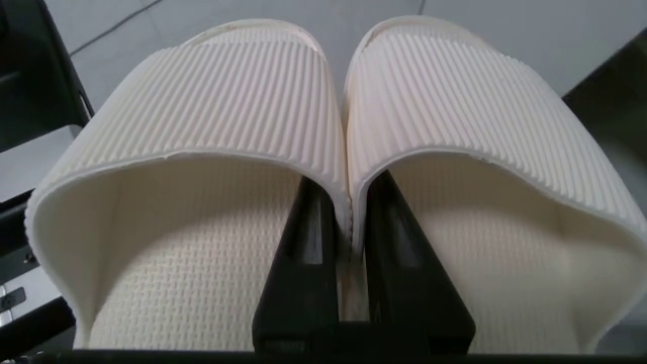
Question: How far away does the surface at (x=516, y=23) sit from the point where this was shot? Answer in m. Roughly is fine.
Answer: 0.40 m.

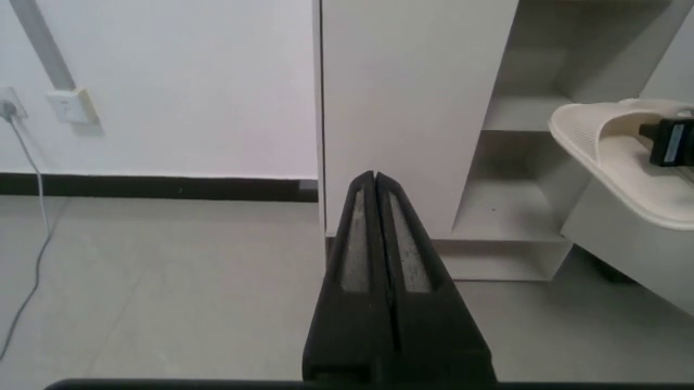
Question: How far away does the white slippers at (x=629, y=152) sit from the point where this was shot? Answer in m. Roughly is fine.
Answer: 0.35 m.

